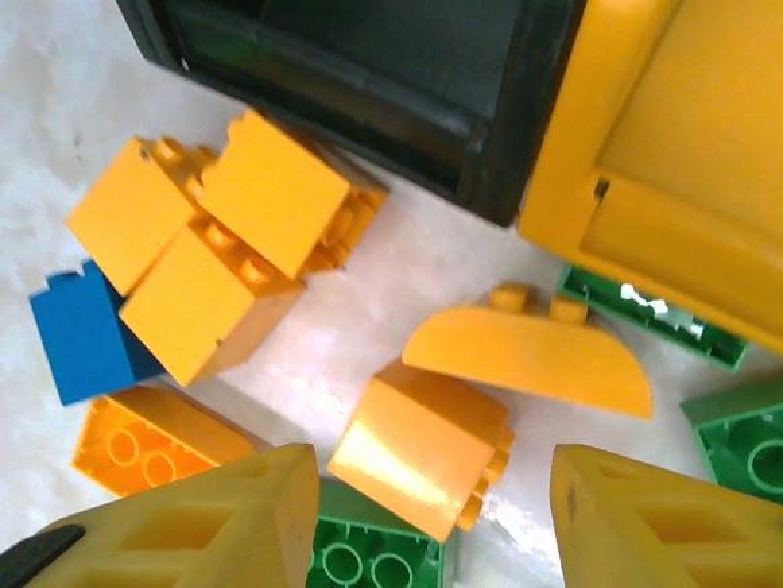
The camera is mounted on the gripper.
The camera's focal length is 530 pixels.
Question: If the orange-yellow bin at (702,142) were knocked straight sideways toward the closer of the photo's left and right edges, which edge would it head for, right or left?
Answer: right

Question: Would nudging the camera leftward bring the orange-yellow bin at (702,142) closer to the middle of the view?
Answer: no

